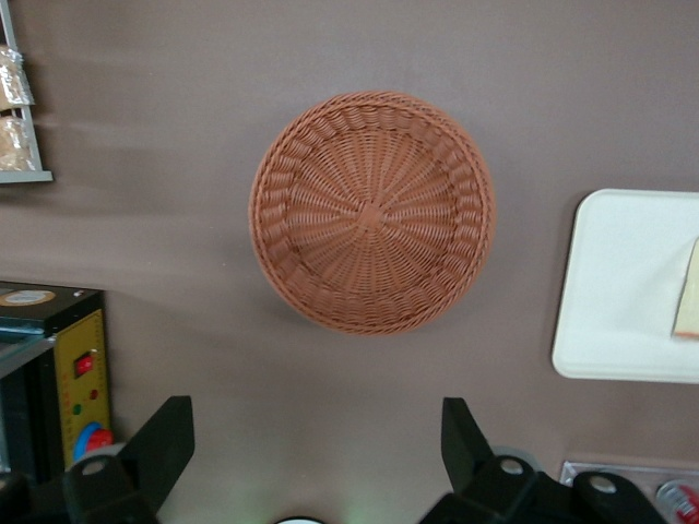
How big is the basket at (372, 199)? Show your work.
Physical span ≈ 29.1 cm
Edges: (249, 212), (495, 212)
Apparent span = 495 - 249 = 246 px
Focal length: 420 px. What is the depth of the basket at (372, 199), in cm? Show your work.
Distance from the camera = focal length * physical span / apparent span = 420 * 29.1 / 246 = 49.7 cm
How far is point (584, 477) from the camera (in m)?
0.099
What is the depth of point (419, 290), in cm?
55.8
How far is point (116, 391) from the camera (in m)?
0.632
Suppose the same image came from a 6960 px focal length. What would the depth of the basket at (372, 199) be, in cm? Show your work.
Distance from the camera = focal length * physical span / apparent span = 6960 * 29.1 / 246 = 823.3 cm
